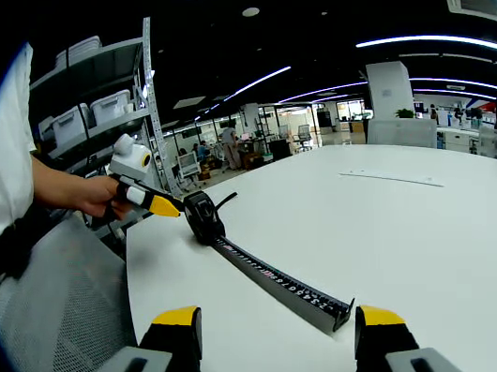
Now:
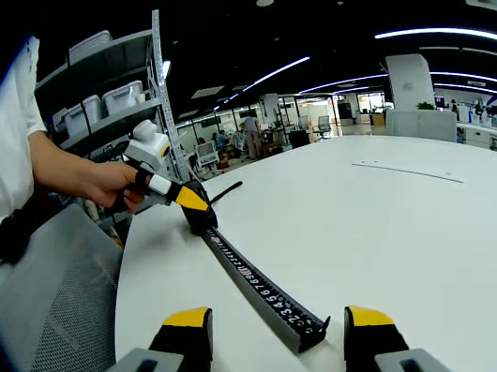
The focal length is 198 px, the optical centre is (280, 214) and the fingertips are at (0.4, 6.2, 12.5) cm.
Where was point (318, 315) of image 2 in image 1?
[343, 300]
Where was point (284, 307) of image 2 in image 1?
[312, 298]
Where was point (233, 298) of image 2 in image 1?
[259, 297]
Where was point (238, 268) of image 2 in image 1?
[260, 271]
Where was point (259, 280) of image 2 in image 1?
[283, 279]
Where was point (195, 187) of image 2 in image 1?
[203, 198]
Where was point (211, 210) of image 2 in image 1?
[218, 220]
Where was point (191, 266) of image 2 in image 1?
[206, 273]
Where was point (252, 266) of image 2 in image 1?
[273, 268]
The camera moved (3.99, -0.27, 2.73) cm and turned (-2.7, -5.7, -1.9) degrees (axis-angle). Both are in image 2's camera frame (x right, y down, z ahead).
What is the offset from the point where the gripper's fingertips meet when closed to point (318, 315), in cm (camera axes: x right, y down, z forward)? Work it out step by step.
In image 1: (343, 300)
Lens distortion: noticeable, but triangulation still works here
Corrected for the turn = (343, 300) rotated by (2.7, 5.7, 1.9) degrees = (361, 294)
Shift in x = 361 − 318 = 43 px
Pixels from centre = 361 − 280 = 81 px
Depth = (focal length × move right − pixels from centre × move ahead) ÷ shift = (198 × 3.99 − 81 × 2.73) ÷ 43 = (790.02 − 221.13) ÷ 43 = 568.89 ÷ 43 = 13.2 cm
Right of the camera ≈ 2.9 cm
Down from the camera ≈ 7.5 cm
From the fingertips = (right, down, depth) − fingertips = (2.9, 7.5, 13.2) − (0.4, 6.2, 12.5) = (2.5, 1.3, 0.7) cm
Would closing now pinch that exact spot? maybe
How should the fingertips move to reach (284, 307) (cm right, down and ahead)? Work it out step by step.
In image 1: (312, 298)
Lens distortion: small
Corrected for the turn = (312, 298) rotated by (2.7, 5.7, 1.9) degrees = (329, 290)
Shift in x = 329 − 284 = 45 px
Pixels from centre = 329 − 280 = 49 px
Depth = (focal length × move right − pixels from centre × move ahead) ÷ shift = (198 × 3.99 − 49 × 2.73) ÷ 45 = (790.02 − 133.77) ÷ 45 = 656.25 ÷ 45 = 14.6 cm
Right of the camera ≈ 0.4 cm
Down from the camera ≈ 7.4 cm
From the fingertips = (right, down, depth) − fingertips = (0.4, 7.4, 14.6) − (0.4, 6.2, 12.5) = (0.0, 1.2, 2.1) cm
Would closing now pinch that exact spot? no
